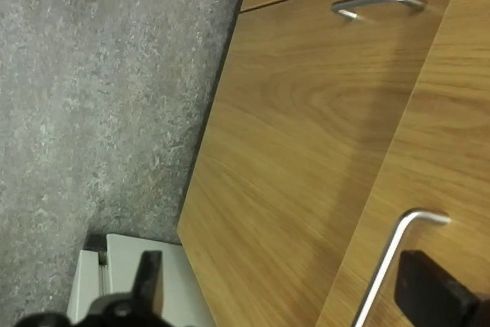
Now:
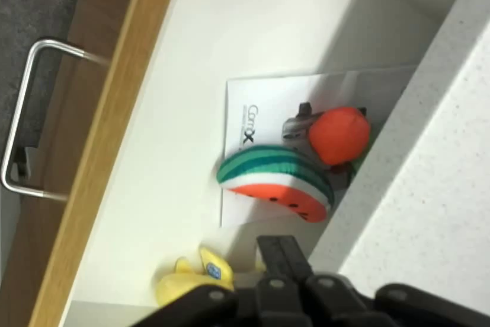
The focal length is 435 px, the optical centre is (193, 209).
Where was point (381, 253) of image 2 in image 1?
out of view
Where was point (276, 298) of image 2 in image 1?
on the gripper
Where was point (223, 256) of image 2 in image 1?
out of view
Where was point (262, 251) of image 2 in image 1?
on the gripper
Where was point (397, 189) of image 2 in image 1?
out of view
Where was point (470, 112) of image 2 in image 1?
out of view
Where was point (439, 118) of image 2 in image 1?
out of view
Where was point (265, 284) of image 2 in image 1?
on the gripper
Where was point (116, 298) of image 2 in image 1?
out of view
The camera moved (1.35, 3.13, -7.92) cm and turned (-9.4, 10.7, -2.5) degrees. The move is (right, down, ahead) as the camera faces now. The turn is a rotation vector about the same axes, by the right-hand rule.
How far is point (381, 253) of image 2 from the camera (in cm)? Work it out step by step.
Match in image 1: out of view, so can't triangulate
Depth by eye ≈ 30.6 cm
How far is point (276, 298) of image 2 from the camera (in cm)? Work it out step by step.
Match in image 1: it moves with the camera, so can't triangulate
Depth by eye ≈ 12.0 cm
